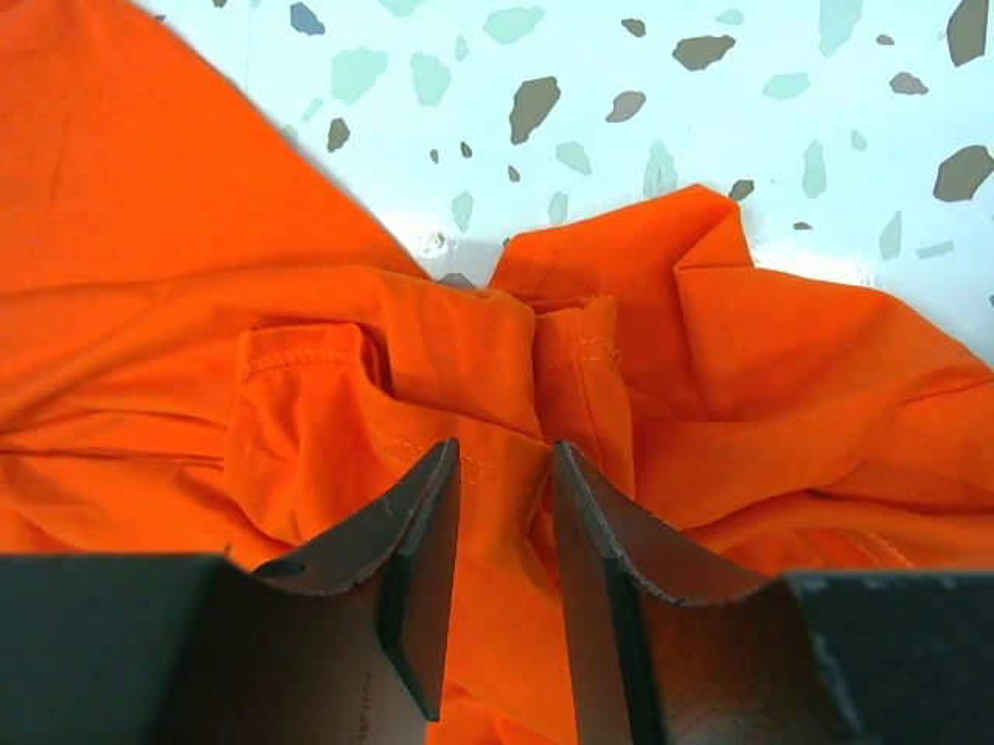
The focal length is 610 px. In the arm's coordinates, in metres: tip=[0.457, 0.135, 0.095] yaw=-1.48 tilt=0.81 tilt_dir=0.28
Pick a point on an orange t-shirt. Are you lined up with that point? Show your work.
Orange t-shirt: pixel (229, 357)
Where the gripper would land, going straight down: (520, 439)
Error right in the picture ≈ -0.122 m
Error up in the picture ≈ 0.020 m
Picture right, in the arm's axes = (cos(yaw), sin(yaw)) = (cos(-1.48), sin(-1.48)) = (0.091, -0.996)
Picture up, in the arm's axes = (-sin(yaw), cos(yaw)) = (0.996, 0.091)
Move = error right × picture right + error up × picture up = -0.122 × (0.091, -0.996) + 0.020 × (0.996, 0.091) = (0.009, 0.123) m
New position = tip + move = (0.457, 0.135) + (0.009, 0.123) = (0.466, 0.258) m
Distance to move = √(0.009² + 0.123²) = 0.123 m
Lined up (within 0.02 m)? 0.123 ≥ 0.02, so no
